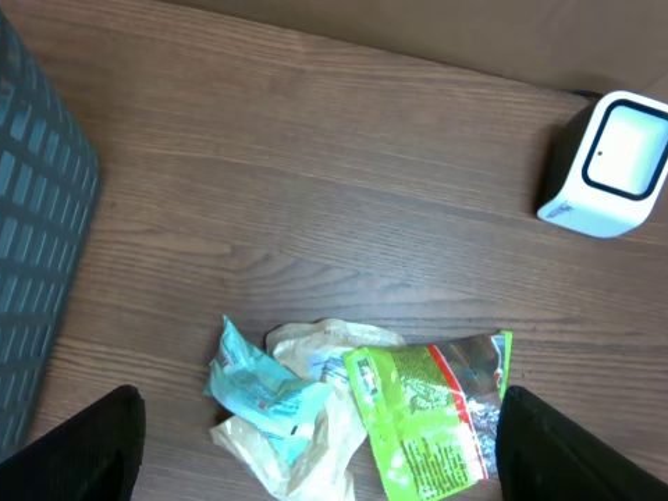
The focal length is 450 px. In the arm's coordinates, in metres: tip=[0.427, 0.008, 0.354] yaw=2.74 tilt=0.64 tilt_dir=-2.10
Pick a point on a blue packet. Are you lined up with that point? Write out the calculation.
Blue packet: pixel (277, 401)
Going straight down, the gripper lands at: (279, 352)
Gap right in the image ~ -0.001 m
Gap up in the image ~ -0.038 m
Image right, in the arm's axes = (cos(yaw), sin(yaw)) = (cos(2.74), sin(2.74)) = (-0.920, 0.391)
Image up, in the arm's axes = (-sin(yaw), cos(yaw)) = (-0.391, -0.920)
Move = gap right * image right + gap up * image up = -0.001 * (-0.920, 0.391) + (-0.038) * (-0.391, -0.920) = (0.016, 0.035) m
New position = tip + move = (0.427, 0.008) + (0.016, 0.035) = (0.443, 0.043) m
Length of the move = sqrt(0.016**2 + 0.035**2) = 0.038 m
Lined up (within 0.02 m)? 0.038 >= 0.02, so no
